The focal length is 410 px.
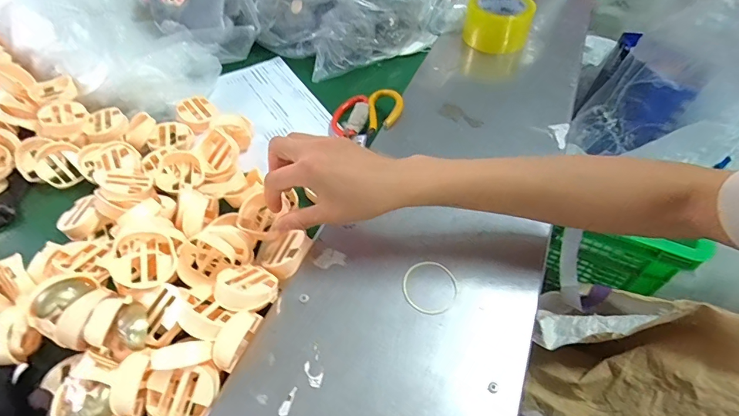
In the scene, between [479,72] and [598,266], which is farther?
[598,266]

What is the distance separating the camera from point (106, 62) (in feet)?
1.839

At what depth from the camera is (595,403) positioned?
0.647 meters

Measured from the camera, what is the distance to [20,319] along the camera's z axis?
0.362 m

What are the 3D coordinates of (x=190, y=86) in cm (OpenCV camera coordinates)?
(-28.0, -19.0, 63.3)

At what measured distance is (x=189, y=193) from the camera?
0.464 meters

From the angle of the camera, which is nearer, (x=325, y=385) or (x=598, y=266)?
(x=325, y=385)

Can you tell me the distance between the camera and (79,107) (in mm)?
557

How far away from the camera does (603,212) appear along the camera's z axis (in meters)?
0.369

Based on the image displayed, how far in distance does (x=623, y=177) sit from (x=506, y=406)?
0.217 metres

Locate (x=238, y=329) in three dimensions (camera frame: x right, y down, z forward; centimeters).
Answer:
(-11.6, 10.8, 36.0)

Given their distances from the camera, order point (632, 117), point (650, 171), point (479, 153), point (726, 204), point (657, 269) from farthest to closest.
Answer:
point (632, 117)
point (657, 269)
point (479, 153)
point (650, 171)
point (726, 204)

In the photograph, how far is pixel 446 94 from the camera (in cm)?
58.0

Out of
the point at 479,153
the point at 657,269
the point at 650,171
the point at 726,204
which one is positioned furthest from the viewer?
the point at 657,269

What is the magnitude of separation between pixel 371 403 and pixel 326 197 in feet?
0.599

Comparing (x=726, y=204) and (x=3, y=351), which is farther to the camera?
(x=3, y=351)

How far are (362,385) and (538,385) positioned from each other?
19.52 inches

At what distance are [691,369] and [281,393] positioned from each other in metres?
0.566

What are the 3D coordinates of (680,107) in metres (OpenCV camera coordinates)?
(0.598, -0.194, 0.781)

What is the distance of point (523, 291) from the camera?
402mm

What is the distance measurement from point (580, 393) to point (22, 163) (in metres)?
0.880

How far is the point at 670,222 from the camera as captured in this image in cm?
35.3

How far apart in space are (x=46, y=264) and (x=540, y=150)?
58.6cm
